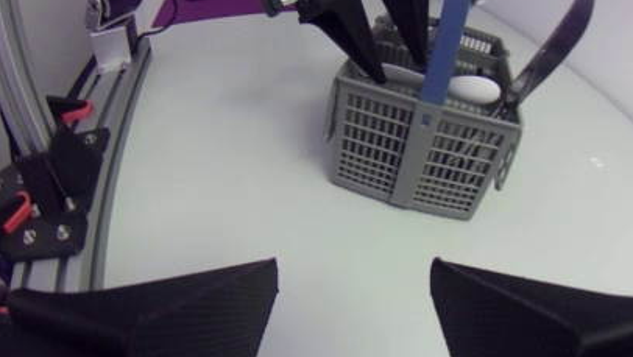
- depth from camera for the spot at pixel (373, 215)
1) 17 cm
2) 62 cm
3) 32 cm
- 3
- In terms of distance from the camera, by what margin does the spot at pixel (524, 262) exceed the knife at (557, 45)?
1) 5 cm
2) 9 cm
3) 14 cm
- 2
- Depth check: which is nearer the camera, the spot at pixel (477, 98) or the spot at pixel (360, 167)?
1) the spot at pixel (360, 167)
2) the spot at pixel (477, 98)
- 2
